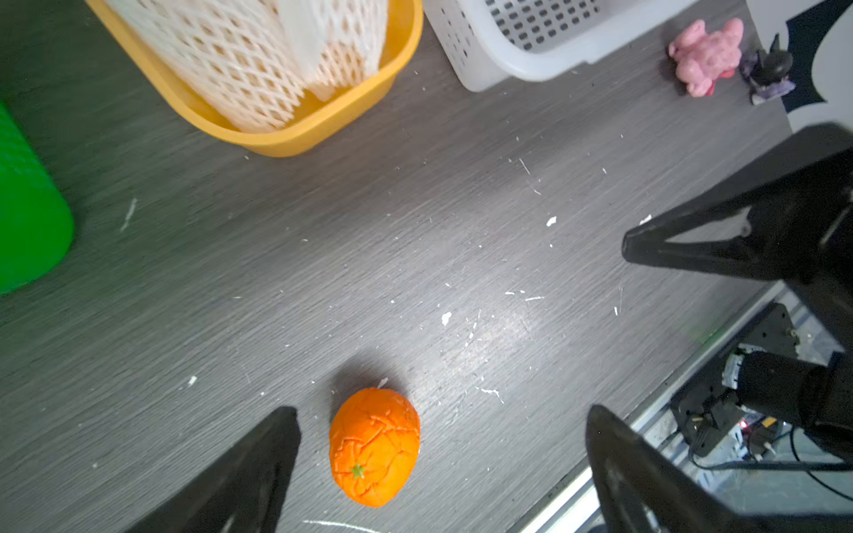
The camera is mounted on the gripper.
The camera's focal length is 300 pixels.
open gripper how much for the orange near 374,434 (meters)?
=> about 0.058 m
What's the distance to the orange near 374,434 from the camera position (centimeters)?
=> about 18.8 cm
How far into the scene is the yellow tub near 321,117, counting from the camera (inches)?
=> about 6.9 in
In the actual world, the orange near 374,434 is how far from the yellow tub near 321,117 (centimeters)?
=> about 18.5 cm
